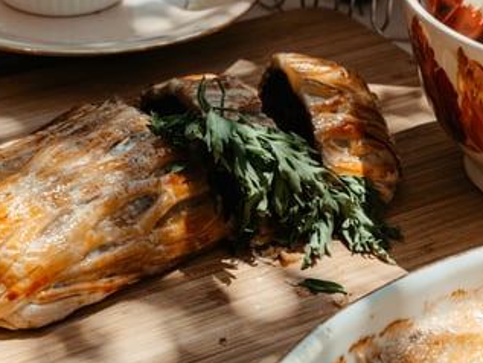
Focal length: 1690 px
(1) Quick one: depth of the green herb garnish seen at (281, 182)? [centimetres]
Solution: 76.8
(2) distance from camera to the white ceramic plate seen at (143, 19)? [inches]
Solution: 39.1
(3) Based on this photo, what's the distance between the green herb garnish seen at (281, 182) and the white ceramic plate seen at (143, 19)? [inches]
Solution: 9.8
